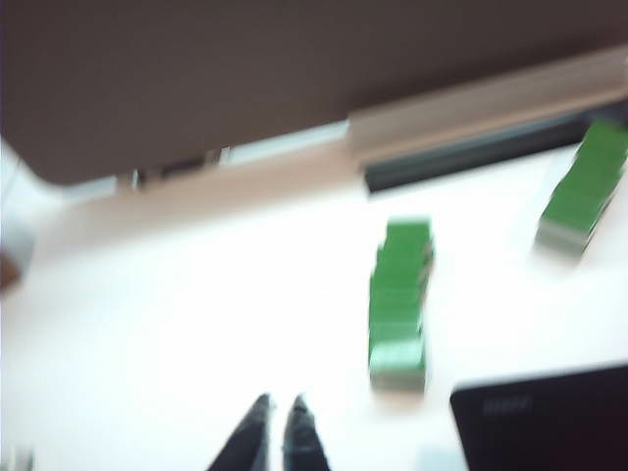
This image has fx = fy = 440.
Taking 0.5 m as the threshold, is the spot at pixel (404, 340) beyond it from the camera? No
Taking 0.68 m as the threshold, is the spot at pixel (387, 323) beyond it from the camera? No
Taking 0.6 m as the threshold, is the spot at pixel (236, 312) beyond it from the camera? No
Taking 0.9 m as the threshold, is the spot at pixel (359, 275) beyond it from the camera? No
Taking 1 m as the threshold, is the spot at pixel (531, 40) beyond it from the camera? No
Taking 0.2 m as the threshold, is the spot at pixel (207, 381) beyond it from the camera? Yes
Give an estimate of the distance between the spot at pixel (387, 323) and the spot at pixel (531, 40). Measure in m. 0.421 m
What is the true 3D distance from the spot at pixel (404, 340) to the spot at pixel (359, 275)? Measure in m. 0.118 m
